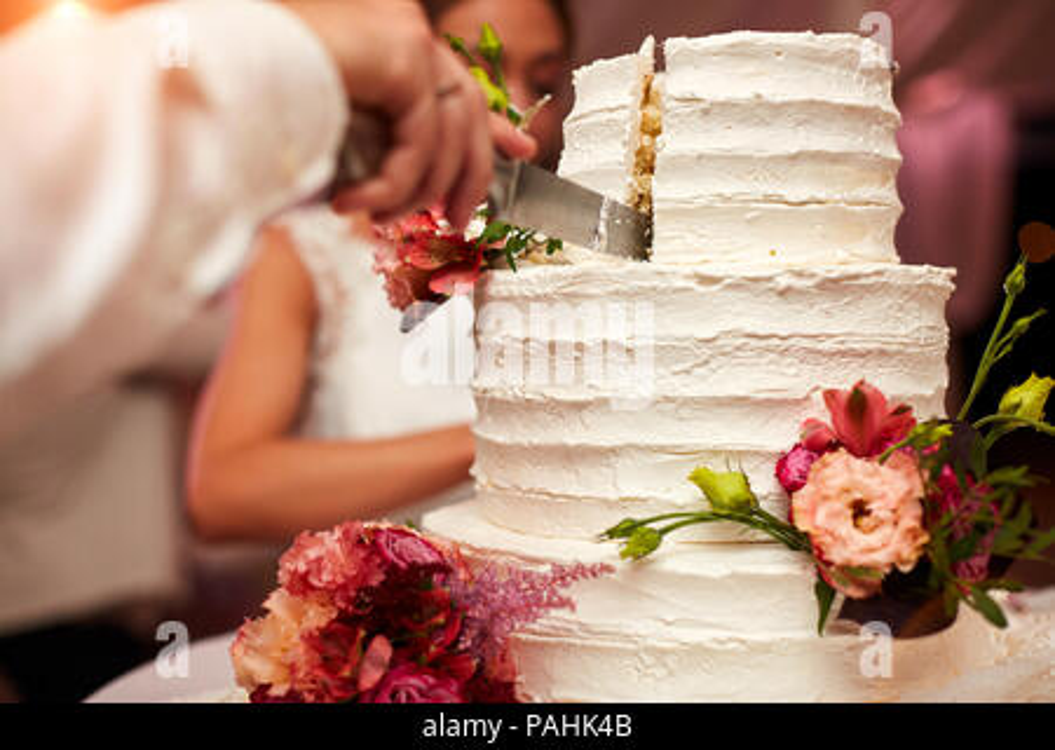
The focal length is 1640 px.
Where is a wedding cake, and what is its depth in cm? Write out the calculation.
Pixel: (702, 366)
Edge pixels: (631, 699), (772, 33)
Apparent span = √((772 − 631)² + (699 − 33)²) = 681 px
Real span ≈ 31.9 cm
Distance = focal length × real span ÷ apparent span = 1640 × 31.9 ÷ 681 = 76.8 cm
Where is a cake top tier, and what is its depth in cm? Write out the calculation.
Pixel: (746, 146)
Edge pixels: (566, 123), (899, 167)
Apparent span = √((899 − 566)² + (167 − 123)²) = 336 px
Real span ≈ 16.1 cm
Distance = focal length × real span ÷ apparent span = 1640 × 16.1 ÷ 336 = 78.6 cm
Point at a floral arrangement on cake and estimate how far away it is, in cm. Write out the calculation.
Pixel: (395, 622)
Edge pixels: (235, 641), (606, 570)
Apparent span = √((606 − 235)² + (641 − 570)²) = 378 px
Real span ≈ 16.8 cm
Distance = focal length × real span ÷ apparent span = 1640 × 16.8 ÷ 378 = 72.9 cm
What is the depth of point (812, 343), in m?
0.758
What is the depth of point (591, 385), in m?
0.767
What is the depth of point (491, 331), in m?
0.814
